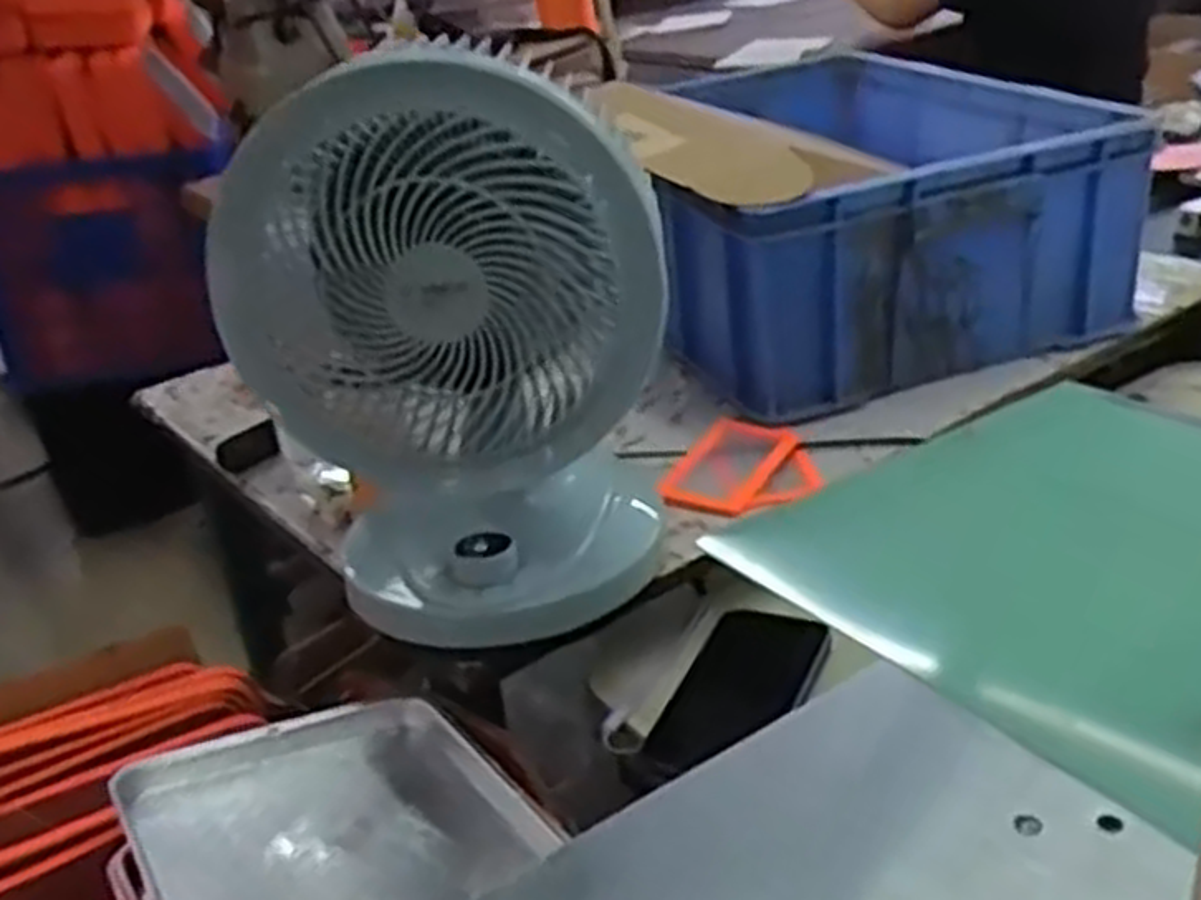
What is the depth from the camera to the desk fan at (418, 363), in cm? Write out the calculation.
Edges: (433, 42), (433, 647)
True size across the line of sight: about 33.2 cm
Apparent size = 647 - 42 = 605 px
Focal length: about 1230 px
Distance from the camera = focal length * true size / apparent size = 1230 * 33.2 / 605 = 67.5 cm
